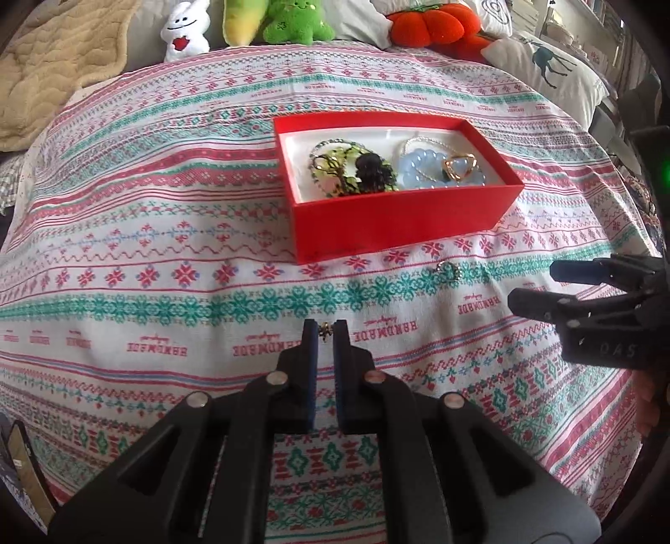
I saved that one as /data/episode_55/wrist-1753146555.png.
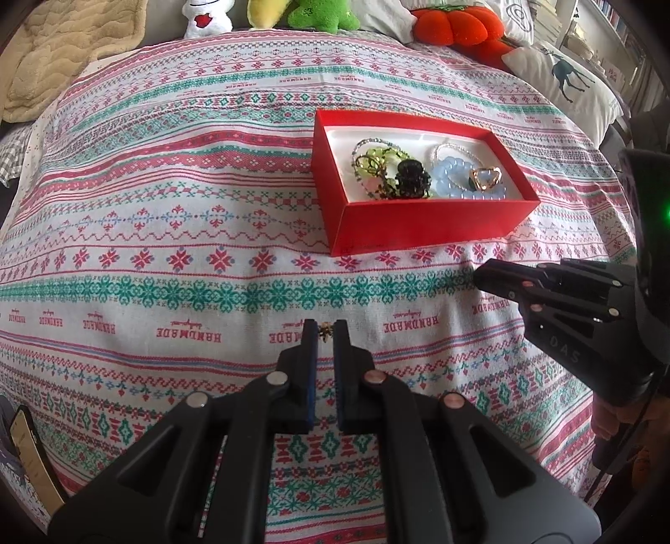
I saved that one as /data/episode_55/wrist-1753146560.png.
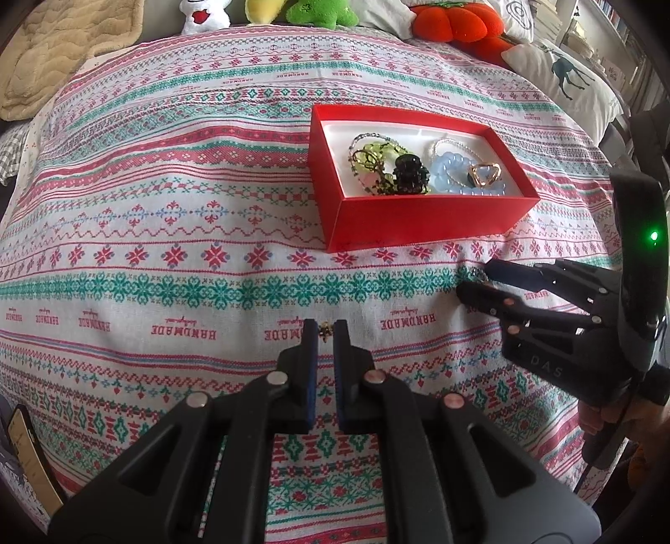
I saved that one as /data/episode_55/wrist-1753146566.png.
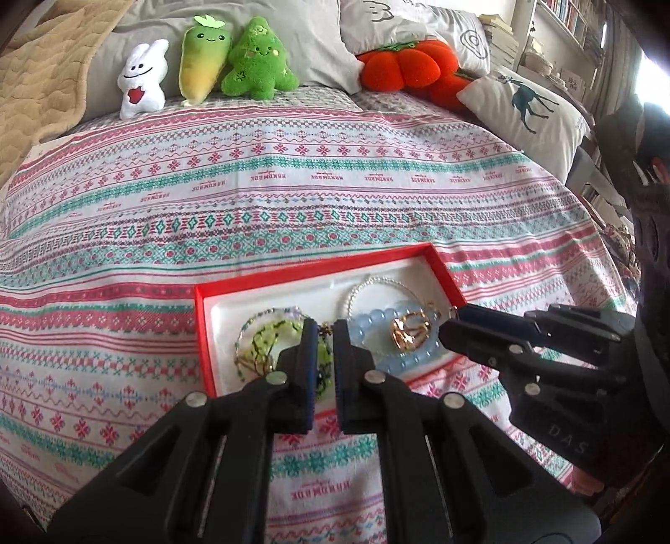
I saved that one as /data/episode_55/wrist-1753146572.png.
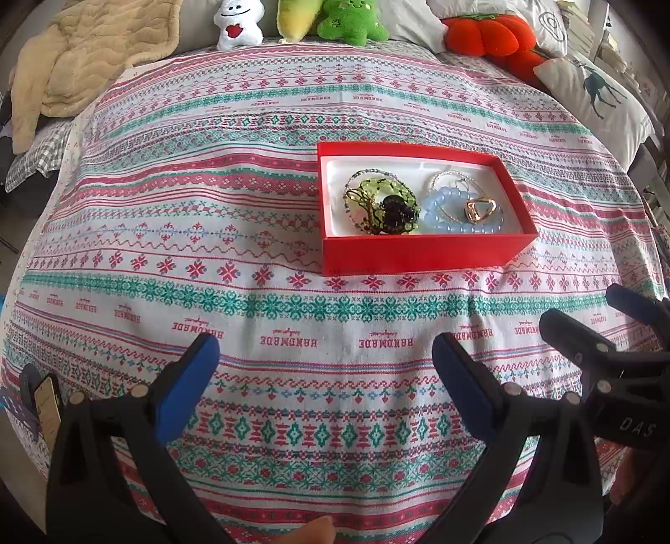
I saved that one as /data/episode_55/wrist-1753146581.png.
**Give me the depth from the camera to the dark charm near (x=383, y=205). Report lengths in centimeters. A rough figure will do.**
Around 17 centimeters.

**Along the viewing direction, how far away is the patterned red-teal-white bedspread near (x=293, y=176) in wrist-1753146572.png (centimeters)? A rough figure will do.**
Around 29 centimeters.

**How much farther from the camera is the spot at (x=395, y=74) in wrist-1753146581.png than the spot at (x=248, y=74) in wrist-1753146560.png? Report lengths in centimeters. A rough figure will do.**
4 centimeters.

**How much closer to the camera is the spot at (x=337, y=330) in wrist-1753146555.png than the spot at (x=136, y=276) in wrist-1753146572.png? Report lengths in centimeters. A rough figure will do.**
7 centimeters.

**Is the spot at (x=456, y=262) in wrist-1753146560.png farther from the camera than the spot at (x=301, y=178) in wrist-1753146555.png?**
Yep.

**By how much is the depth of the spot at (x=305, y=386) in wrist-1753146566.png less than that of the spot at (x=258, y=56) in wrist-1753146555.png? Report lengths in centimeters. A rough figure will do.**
23 centimeters.

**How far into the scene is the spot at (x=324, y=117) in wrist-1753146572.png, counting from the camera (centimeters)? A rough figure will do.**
Around 35 centimeters.

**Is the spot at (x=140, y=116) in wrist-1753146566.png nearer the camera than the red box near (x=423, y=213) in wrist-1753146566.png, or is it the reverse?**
The red box near (x=423, y=213) in wrist-1753146566.png.

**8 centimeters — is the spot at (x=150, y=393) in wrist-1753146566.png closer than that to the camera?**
Nope.

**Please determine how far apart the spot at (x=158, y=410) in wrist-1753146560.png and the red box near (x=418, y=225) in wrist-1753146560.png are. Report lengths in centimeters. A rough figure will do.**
Around 20 centimeters.

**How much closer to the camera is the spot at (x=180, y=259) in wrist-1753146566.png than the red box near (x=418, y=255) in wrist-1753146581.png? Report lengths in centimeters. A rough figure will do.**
3 centimeters.

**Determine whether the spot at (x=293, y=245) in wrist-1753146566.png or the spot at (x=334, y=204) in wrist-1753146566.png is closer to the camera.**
The spot at (x=334, y=204) in wrist-1753146566.png.

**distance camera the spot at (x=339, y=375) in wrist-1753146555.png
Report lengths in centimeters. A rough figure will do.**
Around 8 centimeters.

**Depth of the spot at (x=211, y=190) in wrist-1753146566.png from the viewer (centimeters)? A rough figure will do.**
Around 17 centimeters.

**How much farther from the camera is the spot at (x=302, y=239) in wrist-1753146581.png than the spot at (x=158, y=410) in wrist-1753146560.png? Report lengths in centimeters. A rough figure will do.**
11 centimeters.

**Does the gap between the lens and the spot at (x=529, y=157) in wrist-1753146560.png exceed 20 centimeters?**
Yep.

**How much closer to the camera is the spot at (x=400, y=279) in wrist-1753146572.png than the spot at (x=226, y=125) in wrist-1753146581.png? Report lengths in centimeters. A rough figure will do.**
7 centimeters.

